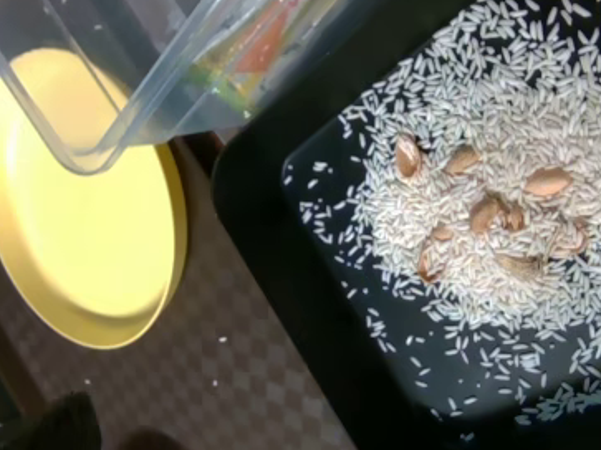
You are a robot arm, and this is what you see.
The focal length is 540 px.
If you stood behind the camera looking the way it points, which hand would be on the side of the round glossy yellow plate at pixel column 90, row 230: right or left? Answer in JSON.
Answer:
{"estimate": "left"}
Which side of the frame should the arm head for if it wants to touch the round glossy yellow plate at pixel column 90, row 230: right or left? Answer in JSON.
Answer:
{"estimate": "left"}
